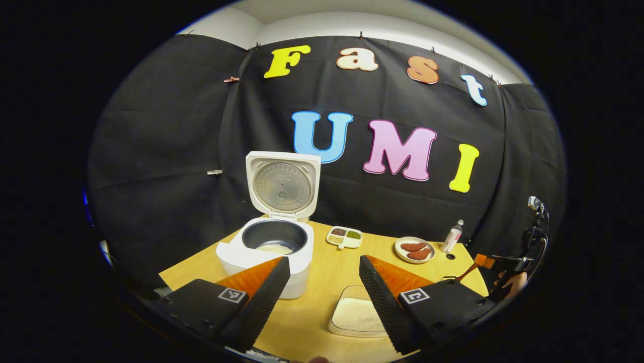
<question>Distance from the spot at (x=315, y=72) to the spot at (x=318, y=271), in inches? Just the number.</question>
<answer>43.2</answer>
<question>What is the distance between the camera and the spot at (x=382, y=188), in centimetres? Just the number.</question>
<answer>79.3</answer>
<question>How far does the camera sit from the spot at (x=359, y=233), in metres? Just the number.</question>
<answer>0.758</answer>
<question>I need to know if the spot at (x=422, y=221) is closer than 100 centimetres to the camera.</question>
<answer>yes</answer>
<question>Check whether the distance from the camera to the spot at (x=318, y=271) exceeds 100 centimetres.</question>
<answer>no</answer>
